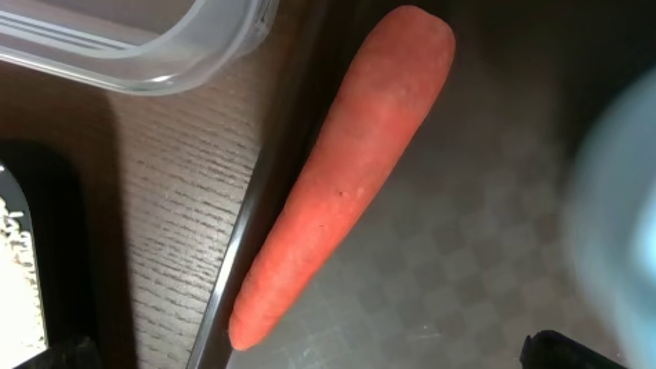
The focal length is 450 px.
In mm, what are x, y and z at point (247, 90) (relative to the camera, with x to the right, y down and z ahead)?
(-30, -35, 169)

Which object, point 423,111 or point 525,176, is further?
point 525,176

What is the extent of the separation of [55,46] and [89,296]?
3.95 inches

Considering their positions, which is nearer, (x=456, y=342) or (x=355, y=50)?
(x=355, y=50)

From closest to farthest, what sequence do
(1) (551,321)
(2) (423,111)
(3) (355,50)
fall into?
(2) (423,111) → (3) (355,50) → (1) (551,321)

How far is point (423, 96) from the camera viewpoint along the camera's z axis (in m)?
0.140

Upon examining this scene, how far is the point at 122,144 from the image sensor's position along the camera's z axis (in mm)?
174

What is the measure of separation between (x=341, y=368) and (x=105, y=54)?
0.520ft

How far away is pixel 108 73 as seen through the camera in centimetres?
16.8

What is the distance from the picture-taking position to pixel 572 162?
0.564 ft

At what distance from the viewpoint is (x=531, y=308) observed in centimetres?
18.5

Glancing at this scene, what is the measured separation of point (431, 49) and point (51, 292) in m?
0.146

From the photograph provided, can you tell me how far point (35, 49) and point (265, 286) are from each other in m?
0.125

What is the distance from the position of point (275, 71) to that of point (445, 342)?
130mm

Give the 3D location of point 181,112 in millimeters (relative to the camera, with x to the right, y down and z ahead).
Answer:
(-56, -27, 171)

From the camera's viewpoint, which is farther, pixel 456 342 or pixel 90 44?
pixel 456 342

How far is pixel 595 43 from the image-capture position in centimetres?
16.3

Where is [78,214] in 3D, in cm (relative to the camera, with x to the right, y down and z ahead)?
(-10.0, 1.2, 17.5)

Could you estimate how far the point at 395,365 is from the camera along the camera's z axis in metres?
0.191

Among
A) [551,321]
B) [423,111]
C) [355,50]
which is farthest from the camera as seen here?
[551,321]

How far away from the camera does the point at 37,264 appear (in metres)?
0.138

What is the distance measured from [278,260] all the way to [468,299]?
0.082 m

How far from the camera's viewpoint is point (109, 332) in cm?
19.1
